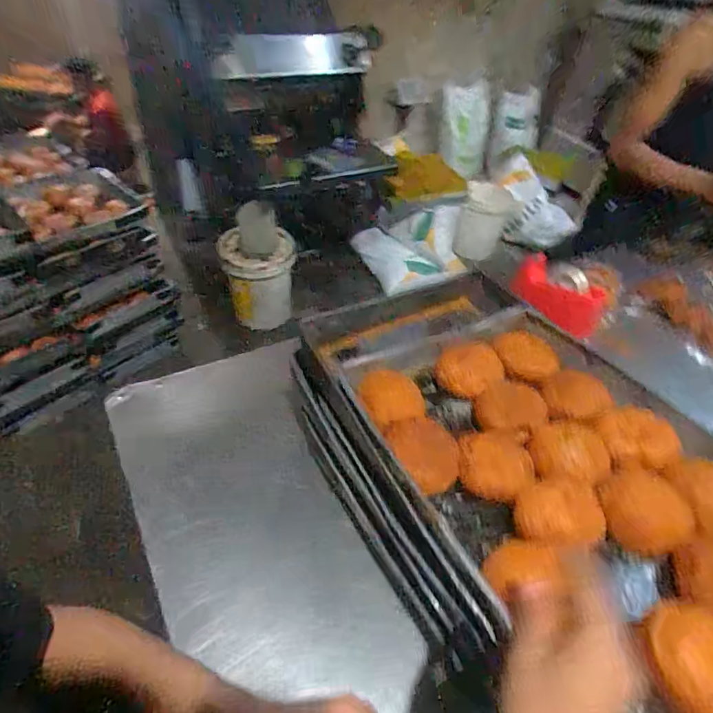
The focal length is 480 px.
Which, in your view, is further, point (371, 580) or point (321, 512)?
point (321, 512)

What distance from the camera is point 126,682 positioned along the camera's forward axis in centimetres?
31.5

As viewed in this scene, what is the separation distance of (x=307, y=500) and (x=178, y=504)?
18.5 centimetres

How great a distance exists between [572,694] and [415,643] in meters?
0.33

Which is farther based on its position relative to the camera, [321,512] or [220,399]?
[220,399]

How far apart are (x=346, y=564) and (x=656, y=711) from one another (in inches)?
13.45

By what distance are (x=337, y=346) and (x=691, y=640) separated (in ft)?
1.73

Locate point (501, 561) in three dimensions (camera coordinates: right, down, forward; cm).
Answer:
(15.3, 21.7, 50.4)

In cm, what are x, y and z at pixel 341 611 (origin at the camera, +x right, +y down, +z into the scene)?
(-1.8, 31.2, 58.2)

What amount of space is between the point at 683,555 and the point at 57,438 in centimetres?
75.0

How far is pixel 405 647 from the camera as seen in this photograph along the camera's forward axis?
54.8cm

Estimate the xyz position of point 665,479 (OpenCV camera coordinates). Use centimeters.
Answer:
(35.7, 14.2, 55.1)

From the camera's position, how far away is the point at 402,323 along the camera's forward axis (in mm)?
801

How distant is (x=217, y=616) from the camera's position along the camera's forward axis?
0.58 metres

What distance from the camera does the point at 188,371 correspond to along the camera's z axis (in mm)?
874

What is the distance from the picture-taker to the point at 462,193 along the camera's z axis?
259.5 cm

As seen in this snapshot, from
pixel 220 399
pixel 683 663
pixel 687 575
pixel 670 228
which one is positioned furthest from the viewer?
pixel 670 228

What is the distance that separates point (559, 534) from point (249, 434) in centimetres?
46.9

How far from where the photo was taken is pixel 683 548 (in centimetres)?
50.2

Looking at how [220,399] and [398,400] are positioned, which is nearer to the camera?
[398,400]

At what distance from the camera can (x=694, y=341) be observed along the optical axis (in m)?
1.06

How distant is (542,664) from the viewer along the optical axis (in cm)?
27.3

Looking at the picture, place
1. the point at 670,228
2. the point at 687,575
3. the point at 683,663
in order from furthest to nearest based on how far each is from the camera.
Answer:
the point at 670,228 → the point at 687,575 → the point at 683,663
